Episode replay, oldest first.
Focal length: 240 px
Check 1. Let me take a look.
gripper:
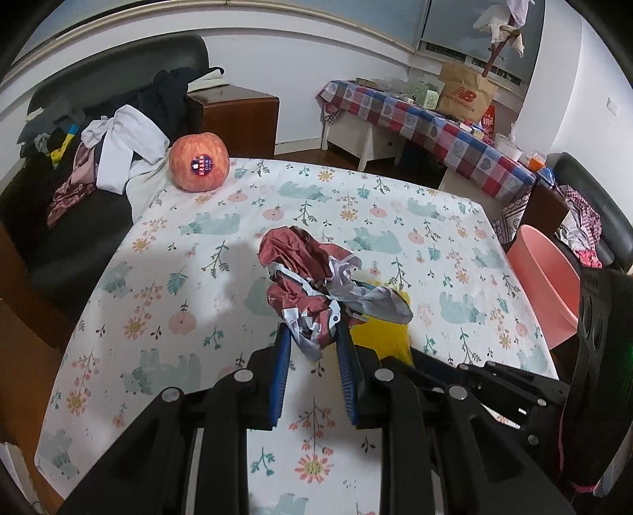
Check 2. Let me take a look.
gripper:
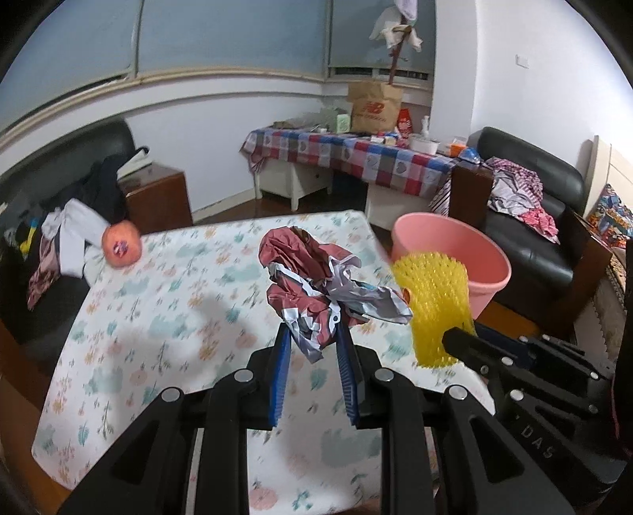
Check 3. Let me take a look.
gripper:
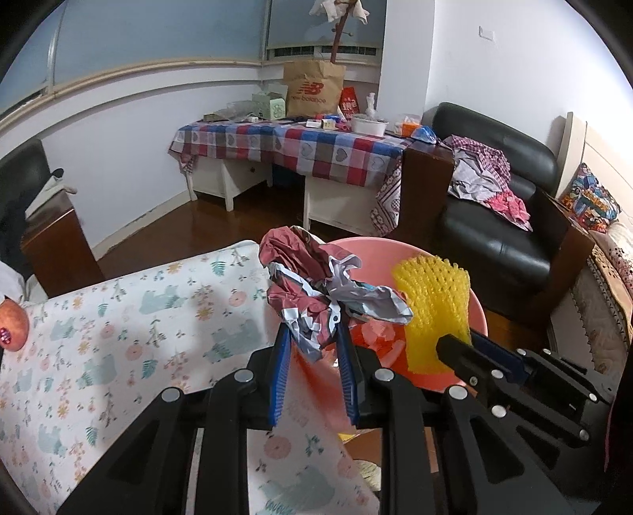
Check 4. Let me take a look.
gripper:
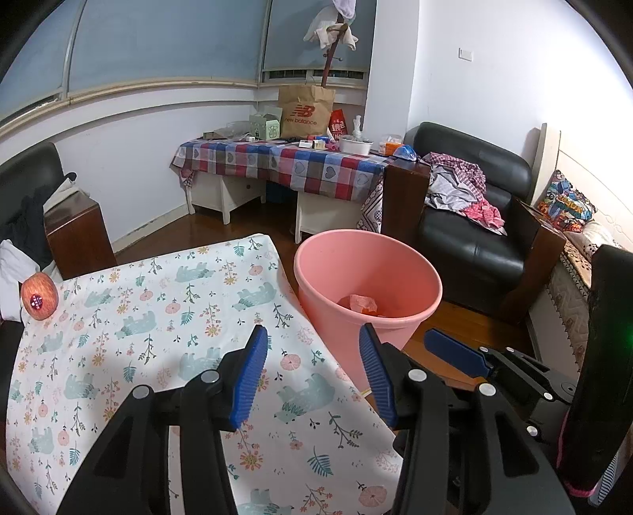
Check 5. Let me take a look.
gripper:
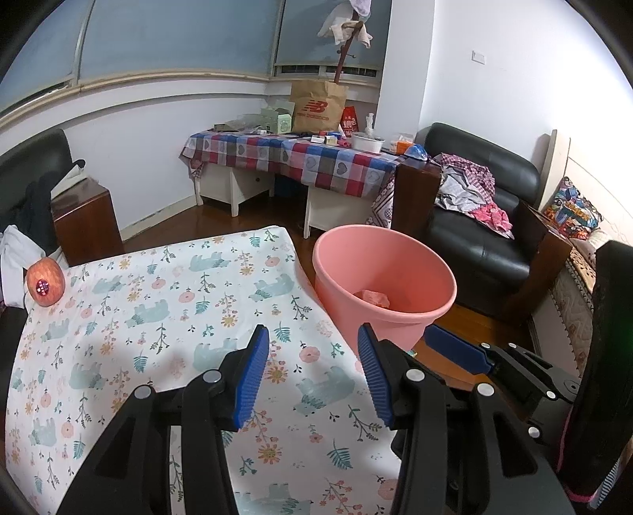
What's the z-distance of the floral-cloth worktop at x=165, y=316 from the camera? 26.8 centimetres, roughly.
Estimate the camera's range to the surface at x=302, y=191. The camera is 182.5 centimetres from the surface at x=302, y=191.
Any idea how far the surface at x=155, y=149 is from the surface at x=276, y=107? Just about 79.0 centimetres.
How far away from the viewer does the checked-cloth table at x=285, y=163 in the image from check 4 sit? Roughly 108.9 centimetres.
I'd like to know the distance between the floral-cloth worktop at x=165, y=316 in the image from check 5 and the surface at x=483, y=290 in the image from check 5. My estimate is 116.6 centimetres.
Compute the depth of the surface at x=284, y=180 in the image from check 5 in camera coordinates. The depth is 177.4 centimetres.
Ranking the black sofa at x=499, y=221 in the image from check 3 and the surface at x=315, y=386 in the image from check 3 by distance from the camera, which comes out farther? Farther: the black sofa at x=499, y=221 in the image from check 3
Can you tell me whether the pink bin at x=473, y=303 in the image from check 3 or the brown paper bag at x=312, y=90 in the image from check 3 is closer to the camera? That would be the pink bin.
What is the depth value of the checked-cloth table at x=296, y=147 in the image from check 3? Maybe 94.0 centimetres.
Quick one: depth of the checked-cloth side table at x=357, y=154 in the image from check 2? 111.9 centimetres from the camera.
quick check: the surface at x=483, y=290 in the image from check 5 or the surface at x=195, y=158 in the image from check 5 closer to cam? The surface at x=483, y=290 in the image from check 5, I think.
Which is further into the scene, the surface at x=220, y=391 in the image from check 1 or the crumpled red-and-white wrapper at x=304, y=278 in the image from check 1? My answer is the crumpled red-and-white wrapper at x=304, y=278 in the image from check 1.
